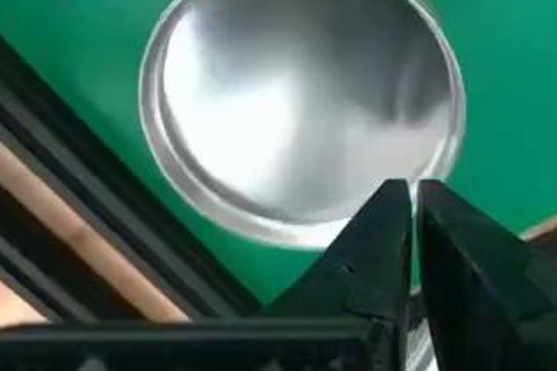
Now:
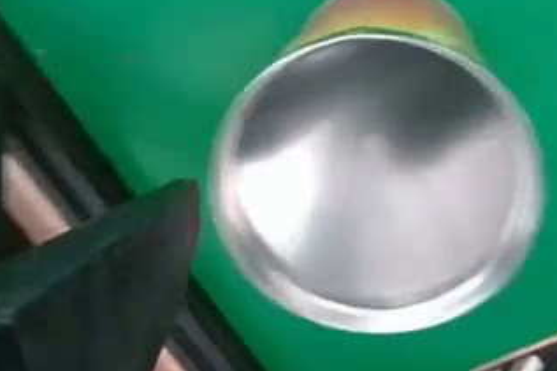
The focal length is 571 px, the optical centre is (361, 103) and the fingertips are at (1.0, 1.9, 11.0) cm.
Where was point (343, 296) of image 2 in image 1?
[286, 216]
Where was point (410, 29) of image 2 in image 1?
out of view
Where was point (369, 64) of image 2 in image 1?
out of view
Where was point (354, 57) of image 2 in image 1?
out of view
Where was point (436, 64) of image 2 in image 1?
out of view
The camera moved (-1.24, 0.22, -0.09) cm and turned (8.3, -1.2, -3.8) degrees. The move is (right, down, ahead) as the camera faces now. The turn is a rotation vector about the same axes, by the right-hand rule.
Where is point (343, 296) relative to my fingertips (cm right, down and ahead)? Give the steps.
In image 1: (286, 216)
Lens distortion: small
With the camera's turn undone = (286, 216) rotated by (-8.3, 1.2, 3.8) degrees = (285, 300)
Disparity in x = 285 - 343 = -58 px
Pixels from centre = 285 - 361 = -76 px
Depth = (focal length * move right - pixels from centre * move ahead) / disparity = (571 * (-1.24) - (-76) * (-0.09)) / (-58) = (-708.04 - 6.84) / (-58) = -714.88 / (-58) = 12.3 cm
Right of the camera = (x - centre x) * depth / focal length = (343 - 361) * 12.3 / 571 = -0.4 cm
Down from the camera = (y - centre y) * depth / focal length = (296 - 103) * 12.3 / 571 = 4.2 cm
From the fingertips = (right, down, depth) - fingertips = (-0.4, 4.2, 12.3) - (1.0, 1.9, 11.0) = (-1.4, 2.3, 1.3) cm
Between the fingers? no
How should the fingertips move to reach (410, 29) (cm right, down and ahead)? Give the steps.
In image 1: out of view, so can't triangulate
Estimated depth: about 12.4 cm
Right of the camera = (x - centre x) * depth / focal length = (410 - 361) * 12.4 / 571 = 1.1 cm
Down from the camera = (y - centre y) * depth / focal length = (29 - 103) * 12.4 / 571 = -1.6 cm
From the fingertips = (right, down, depth) - fingertips = (1.1, -1.6, 12.4) - (1.0, 1.9, 11.0) = (0.1, -3.5, 1.4) cm
Between the fingers? no
